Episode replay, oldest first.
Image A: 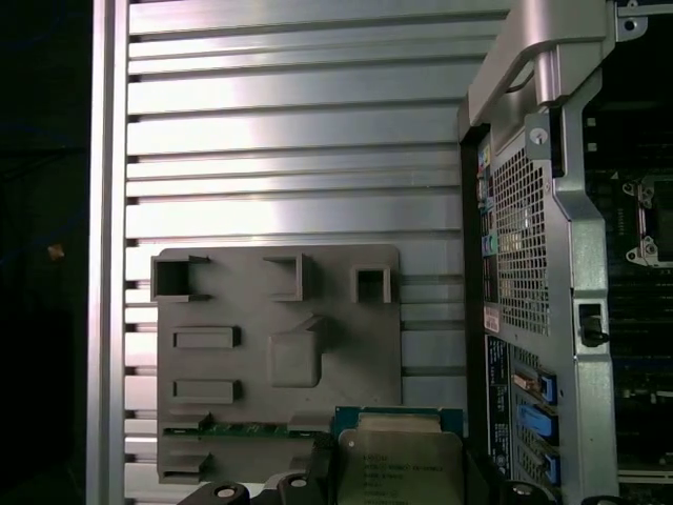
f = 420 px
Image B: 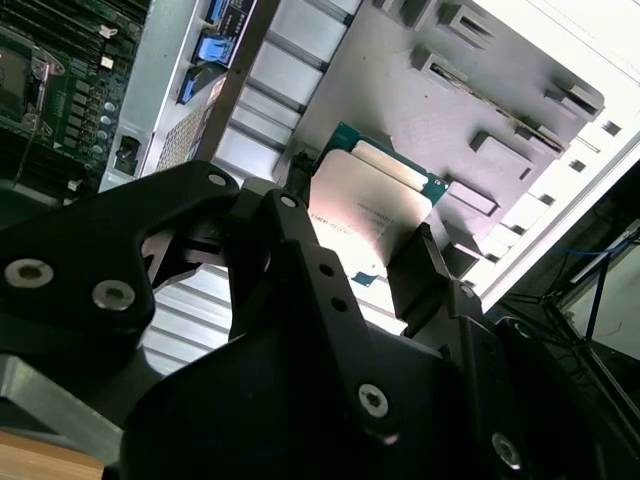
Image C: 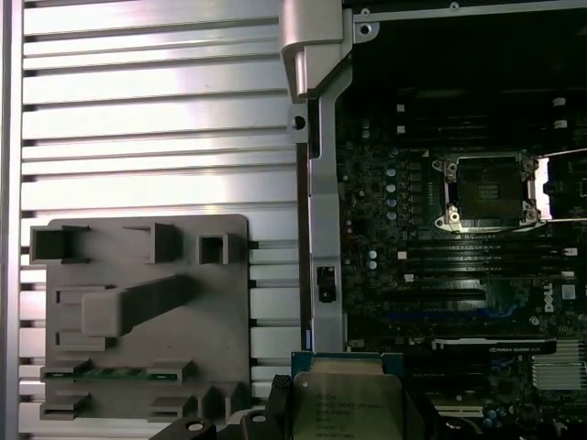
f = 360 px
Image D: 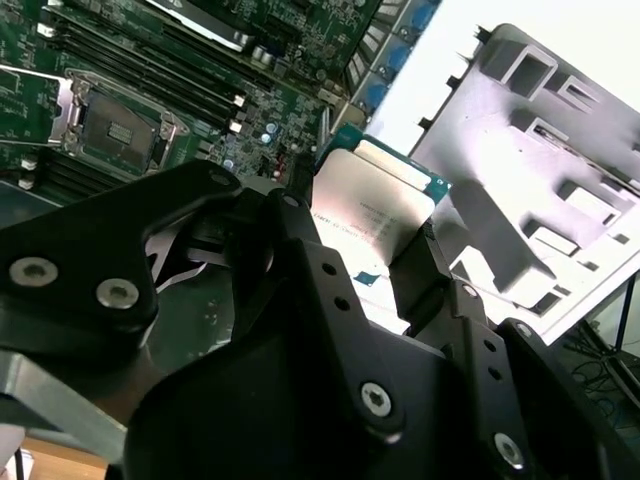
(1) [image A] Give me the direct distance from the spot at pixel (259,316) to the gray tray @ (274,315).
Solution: 0.6 inches
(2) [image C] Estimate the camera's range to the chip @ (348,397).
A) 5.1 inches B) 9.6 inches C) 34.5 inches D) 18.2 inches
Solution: A) 5.1 inches
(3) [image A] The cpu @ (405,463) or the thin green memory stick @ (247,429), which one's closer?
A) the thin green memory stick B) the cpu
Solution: B) the cpu
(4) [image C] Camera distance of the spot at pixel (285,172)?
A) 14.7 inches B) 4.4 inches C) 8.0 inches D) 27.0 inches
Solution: A) 14.7 inches
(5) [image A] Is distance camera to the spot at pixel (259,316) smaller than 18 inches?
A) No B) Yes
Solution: B) Yes
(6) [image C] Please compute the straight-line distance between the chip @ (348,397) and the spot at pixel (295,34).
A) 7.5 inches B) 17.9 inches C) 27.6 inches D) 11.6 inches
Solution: A) 7.5 inches
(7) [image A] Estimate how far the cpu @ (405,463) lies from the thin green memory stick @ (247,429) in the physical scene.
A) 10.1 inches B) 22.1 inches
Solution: A) 10.1 inches
